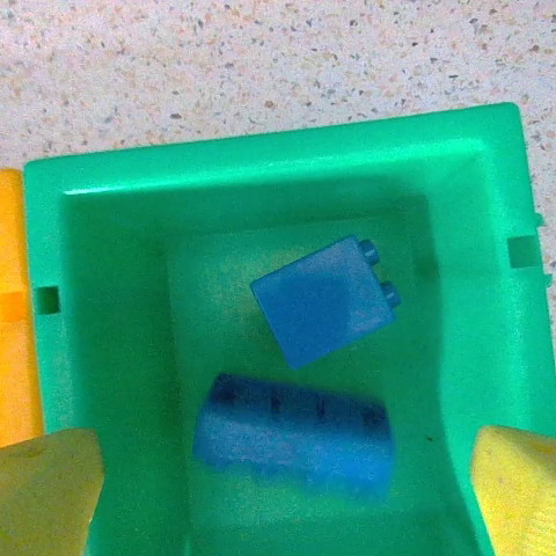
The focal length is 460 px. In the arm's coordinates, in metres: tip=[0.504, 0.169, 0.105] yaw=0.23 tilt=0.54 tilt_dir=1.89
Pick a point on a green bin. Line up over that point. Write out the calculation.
Green bin: at (256, 174)
Going straight down, the gripper lands at: (296, 393)
Error right in the image ~ -0.007 m
Error up in the image ~ 0.062 m
Image right, in the arm's axes = (cos(yaw), sin(yaw)) = (cos(0.23), sin(0.23)) = (0.974, 0.228)
Image up, in the arm's axes = (-sin(yaw), cos(yaw)) = (-0.228, 0.974)
Move = error right * image right + error up * image up = -0.007 * (0.974, 0.228) + 0.062 * (-0.228, 0.974) = (-0.021, 0.059) m
Target = tip + move = (0.504, 0.169) + (-0.021, 0.059) = (0.483, 0.228) m
Length of the move = sqrt((-0.021)**2 + 0.059**2) = 0.063 m
Already lined up (within 0.02 m)? 0.063 >= 0.02, so no
